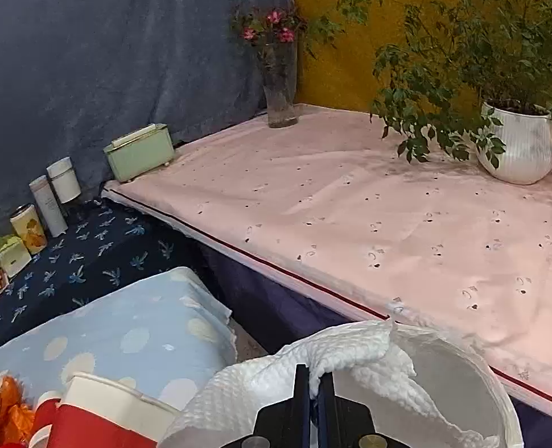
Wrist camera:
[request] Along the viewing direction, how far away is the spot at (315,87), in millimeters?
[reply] ~1168 millimeters.
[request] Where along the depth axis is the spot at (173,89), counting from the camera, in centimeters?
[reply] ~108.0 centimeters.
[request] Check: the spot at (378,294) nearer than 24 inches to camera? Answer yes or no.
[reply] Yes.
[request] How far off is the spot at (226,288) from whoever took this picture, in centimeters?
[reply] ~93.6 centimeters.
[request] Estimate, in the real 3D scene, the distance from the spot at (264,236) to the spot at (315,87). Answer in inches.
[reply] ~33.5 inches.
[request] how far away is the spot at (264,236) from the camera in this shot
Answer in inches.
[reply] ~19.6 inches.
